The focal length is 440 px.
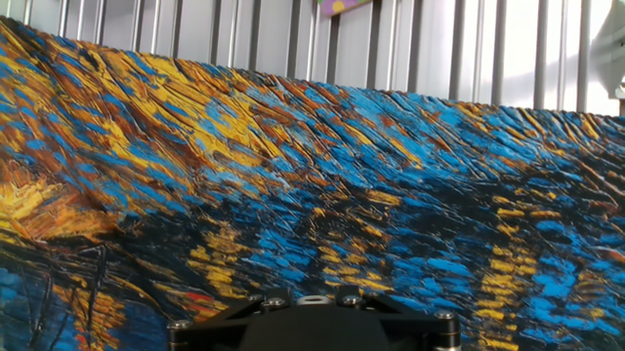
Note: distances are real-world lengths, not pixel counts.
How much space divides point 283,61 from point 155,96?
0.443 ft

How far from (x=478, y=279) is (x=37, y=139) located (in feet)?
1.51

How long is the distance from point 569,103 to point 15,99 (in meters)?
0.56

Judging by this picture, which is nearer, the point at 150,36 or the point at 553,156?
the point at 553,156

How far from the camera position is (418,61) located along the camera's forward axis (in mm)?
444

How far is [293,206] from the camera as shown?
0.44 metres

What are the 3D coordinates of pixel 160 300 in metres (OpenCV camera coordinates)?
(-0.151, 0.117, 0.432)

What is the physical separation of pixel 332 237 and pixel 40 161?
1.006 ft

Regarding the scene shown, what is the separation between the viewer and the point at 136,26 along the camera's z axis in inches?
18.14

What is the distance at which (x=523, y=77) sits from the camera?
438 mm

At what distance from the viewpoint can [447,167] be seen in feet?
1.42

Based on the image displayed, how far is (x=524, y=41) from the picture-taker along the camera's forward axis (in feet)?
1.44

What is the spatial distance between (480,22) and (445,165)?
0.15 m

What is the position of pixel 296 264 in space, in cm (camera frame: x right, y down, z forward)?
(-1.9, 8.2, 43.3)

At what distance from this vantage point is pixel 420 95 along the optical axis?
1.439 feet

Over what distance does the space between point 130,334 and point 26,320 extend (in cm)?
10.7

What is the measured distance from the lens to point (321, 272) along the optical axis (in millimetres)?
432

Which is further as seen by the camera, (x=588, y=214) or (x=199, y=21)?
(x=199, y=21)

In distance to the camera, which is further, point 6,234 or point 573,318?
point 6,234

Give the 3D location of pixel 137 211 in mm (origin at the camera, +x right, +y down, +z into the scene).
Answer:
(-176, 30, 437)

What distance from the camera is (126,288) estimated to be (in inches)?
17.16
